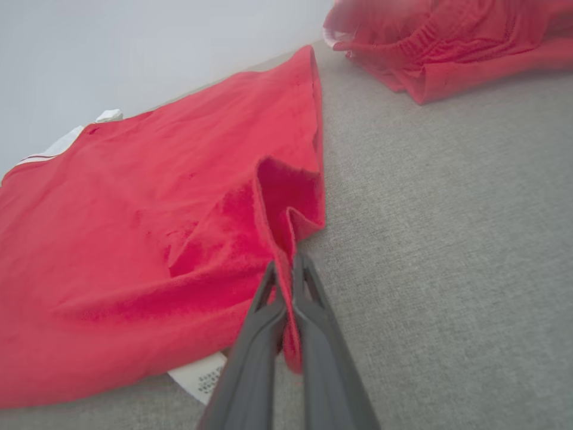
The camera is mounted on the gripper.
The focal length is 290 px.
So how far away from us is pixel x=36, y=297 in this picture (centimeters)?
18.2 centimeters
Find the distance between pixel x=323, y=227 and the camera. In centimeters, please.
15.4 centimeters
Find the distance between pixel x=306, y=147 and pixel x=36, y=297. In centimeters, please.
19.8 centimeters
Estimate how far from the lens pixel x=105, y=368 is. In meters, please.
0.131 meters
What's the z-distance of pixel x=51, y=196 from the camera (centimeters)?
27.2 centimeters
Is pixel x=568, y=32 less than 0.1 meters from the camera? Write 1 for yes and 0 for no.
0
